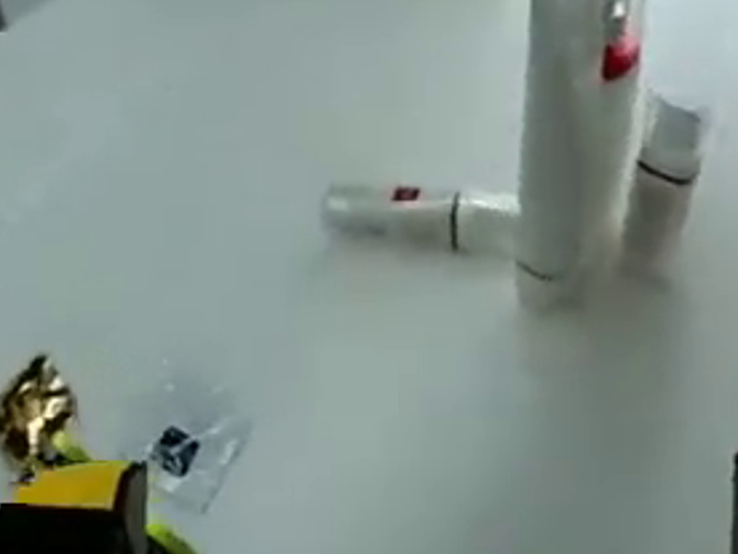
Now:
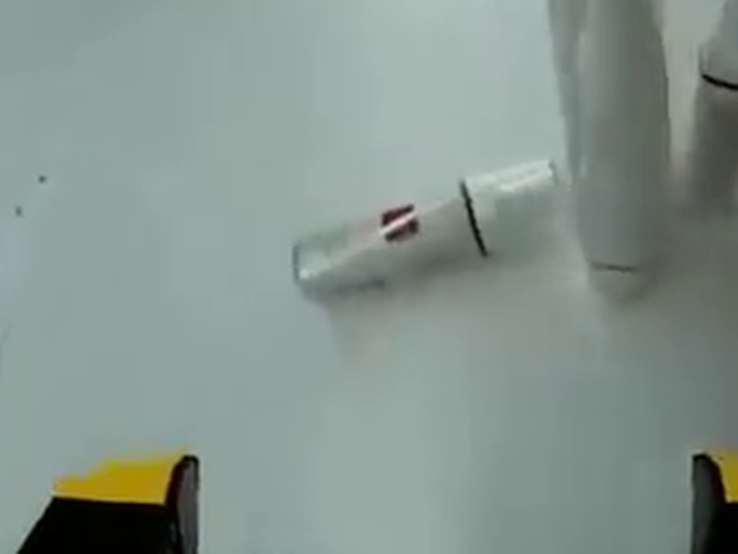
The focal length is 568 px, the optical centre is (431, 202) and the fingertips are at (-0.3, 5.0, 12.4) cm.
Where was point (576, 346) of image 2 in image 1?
[493, 333]
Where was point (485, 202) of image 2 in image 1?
[468, 206]
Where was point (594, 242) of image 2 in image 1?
[524, 243]
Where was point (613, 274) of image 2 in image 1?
[533, 280]
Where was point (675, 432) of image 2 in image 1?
[544, 419]
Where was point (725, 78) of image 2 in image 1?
[651, 165]
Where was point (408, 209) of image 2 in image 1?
[415, 193]
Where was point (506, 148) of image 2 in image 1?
[506, 186]
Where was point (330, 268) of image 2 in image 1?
[346, 210]
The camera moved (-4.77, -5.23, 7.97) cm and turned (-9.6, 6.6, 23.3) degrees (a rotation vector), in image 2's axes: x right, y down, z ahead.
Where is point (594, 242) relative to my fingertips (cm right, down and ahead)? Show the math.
In image 1: (524, 243)
Lens distortion: small
Corrected for the turn = (524, 243) rotated by (9.6, -6.6, -23.3) degrees = (449, 123)
Shift in x = 449 - 594 = -145 px
Pixels from centre = 449 - 431 = 18 px
Depth = (focal length * move right - pixels from centre * move ahead) / shift = (568 * (-4.77) - 18 * 7.97) / (-145) = (-2709.36 - 143.46) / (-145) = -2852.82 / (-145) = 19.7 cm
Right of the camera = (x - centre x) * depth / focal length = (594 - 431) * 19.7 / 568 = 5.7 cm
Down from the camera = (y - centre y) * depth / focal length = (242 - 202) * 19.7 / 568 = 1.4 cm
From the fingertips = (right, down, depth) - fingertips = (5.7, 1.4, 19.7) - (-0.3, 5.0, 12.4) = (6.0, -3.6, 7.3) cm
If I closed now, would that point be between the fingertips? no
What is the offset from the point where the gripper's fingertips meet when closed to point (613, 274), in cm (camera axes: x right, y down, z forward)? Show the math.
In image 1: (533, 280)
Lens distortion: small
Corrected for the turn = (533, 280) rotated by (9.6, -6.6, -23.3) degrees = (471, 154)
Shift in x = 471 - 613 = -142 px
Pixels from centre = 471 - 431 = 40 px
Depth = (focal length * move right - pixels from centre * move ahead) / shift = (568 * (-4.77) - 40 * 7.97) / (-142) = (-2709.36 - 318.8) / (-142) = -3028.16 / (-142) = 21.3 cm
Right of the camera: about 7.1 cm
Down from the camera: about 2.8 cm
From the fingertips = (right, down, depth) - fingertips = (7.1, 2.8, 21.3) - (-0.3, 5.0, 12.4) = (7.4, -2.2, 8.9) cm
If I closed now, would that point be between the fingertips? no
